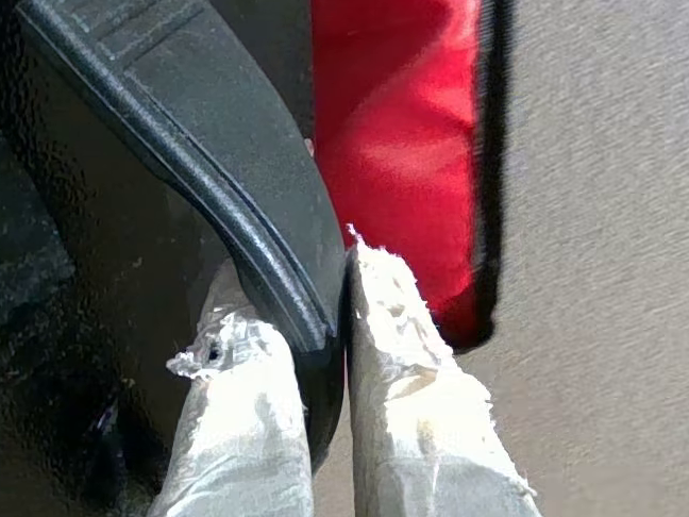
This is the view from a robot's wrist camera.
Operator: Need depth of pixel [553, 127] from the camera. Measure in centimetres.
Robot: Pixel [553, 127] sits about 24.9cm away.
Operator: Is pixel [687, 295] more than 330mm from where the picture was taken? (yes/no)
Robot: No
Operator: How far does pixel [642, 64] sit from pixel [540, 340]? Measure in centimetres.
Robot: Roughly 11.5cm.
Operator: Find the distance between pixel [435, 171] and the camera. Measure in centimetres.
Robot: I'd estimate 26.8cm.
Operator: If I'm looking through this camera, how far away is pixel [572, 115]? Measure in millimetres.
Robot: Approximately 245mm.
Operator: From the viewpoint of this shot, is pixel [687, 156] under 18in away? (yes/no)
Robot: Yes
